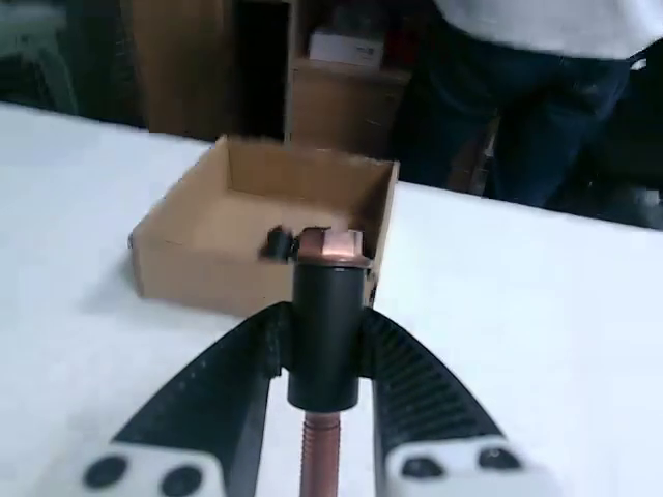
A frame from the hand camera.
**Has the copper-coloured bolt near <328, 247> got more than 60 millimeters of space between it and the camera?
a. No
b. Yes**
b

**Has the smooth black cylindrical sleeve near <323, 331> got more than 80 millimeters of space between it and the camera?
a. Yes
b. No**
a

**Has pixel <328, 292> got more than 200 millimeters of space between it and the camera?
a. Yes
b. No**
b

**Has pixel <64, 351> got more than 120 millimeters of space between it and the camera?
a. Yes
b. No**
a

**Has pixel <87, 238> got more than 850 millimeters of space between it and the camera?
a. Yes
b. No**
b

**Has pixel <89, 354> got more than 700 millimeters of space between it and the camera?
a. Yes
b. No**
b

